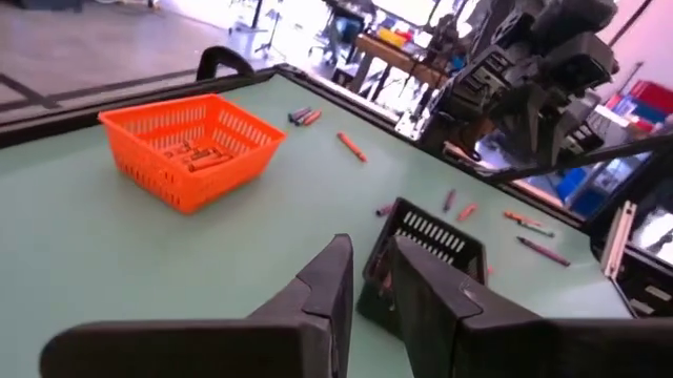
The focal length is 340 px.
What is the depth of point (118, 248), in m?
0.276
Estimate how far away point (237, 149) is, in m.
0.436
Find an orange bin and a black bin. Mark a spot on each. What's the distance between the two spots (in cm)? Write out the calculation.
Orange bin: pixel (192, 146), depth ≈ 41.6 cm
Black bin: pixel (412, 224), depth ≈ 41.3 cm
Offset in the image plane ≈ 28.5 cm
Depth offset = 41.6 - 41.3 = 0.3 cm
Total distance = √(offset in the image plane² + depth offset²) = √(28.5² + 0.3²) = 28.5 cm
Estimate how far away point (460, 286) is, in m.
0.070
